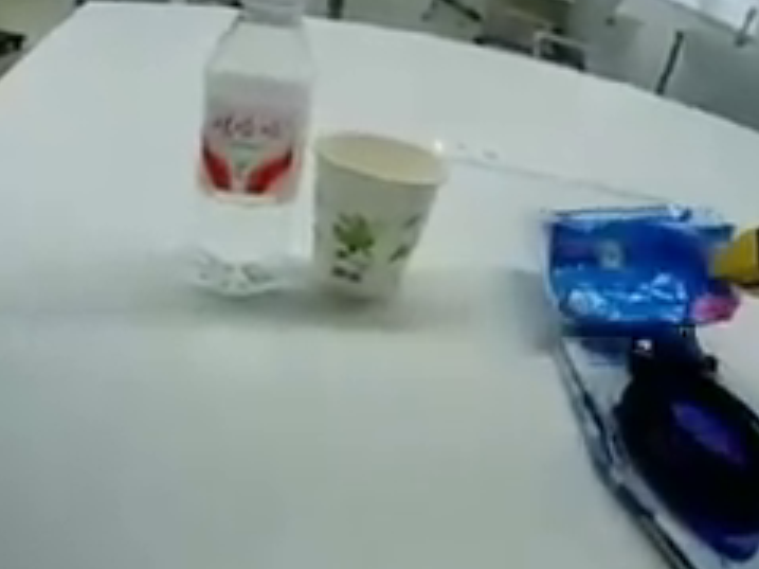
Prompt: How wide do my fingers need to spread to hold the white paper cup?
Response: It measures about 2.4 inches.

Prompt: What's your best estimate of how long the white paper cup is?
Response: 3.6 inches, roughly.

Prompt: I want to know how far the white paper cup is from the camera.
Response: About 13.1 inches.

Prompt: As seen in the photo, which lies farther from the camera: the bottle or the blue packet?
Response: Looks like the blue packet.

